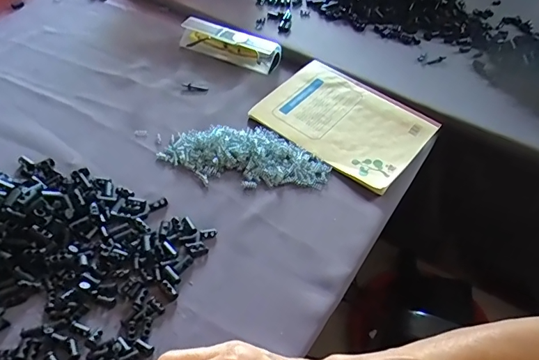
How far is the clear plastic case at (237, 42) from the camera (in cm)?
63.5
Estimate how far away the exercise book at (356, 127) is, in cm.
54.4
